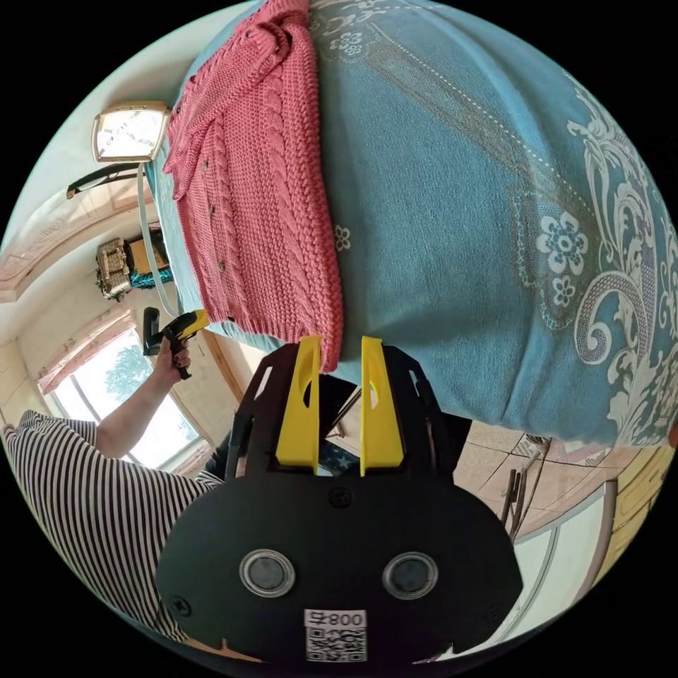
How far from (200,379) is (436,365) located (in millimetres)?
3383

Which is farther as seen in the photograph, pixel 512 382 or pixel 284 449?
pixel 512 382

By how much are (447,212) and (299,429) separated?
138 millimetres

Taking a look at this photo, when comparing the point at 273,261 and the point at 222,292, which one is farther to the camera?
the point at 222,292

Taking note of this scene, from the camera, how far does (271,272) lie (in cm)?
20.2

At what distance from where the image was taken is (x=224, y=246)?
23.8 centimetres

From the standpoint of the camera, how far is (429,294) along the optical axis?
12.4 centimetres

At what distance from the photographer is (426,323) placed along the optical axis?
0.440ft

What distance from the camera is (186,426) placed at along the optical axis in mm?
2599

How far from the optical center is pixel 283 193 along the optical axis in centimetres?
13.9

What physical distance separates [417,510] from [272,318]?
0.766 feet

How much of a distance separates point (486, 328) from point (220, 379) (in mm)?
3490

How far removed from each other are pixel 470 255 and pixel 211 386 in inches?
138.38

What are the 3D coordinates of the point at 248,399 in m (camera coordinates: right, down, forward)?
(-0.040, 0.024, 0.077)

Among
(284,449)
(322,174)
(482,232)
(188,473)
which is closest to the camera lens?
(284,449)

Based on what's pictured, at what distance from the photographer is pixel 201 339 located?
2503 millimetres

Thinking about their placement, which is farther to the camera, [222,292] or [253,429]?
[222,292]

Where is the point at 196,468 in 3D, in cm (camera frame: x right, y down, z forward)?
(-259.2, 222.1, 252.7)

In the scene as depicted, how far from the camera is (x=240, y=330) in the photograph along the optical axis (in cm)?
33.9

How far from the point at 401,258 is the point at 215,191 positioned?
11.15 inches

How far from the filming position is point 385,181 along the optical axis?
0.341 feet

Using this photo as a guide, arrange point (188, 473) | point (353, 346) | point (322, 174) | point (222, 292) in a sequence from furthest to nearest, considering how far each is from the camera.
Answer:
point (188, 473)
point (222, 292)
point (353, 346)
point (322, 174)

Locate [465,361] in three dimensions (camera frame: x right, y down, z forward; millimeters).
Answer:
(89, 13, 126)
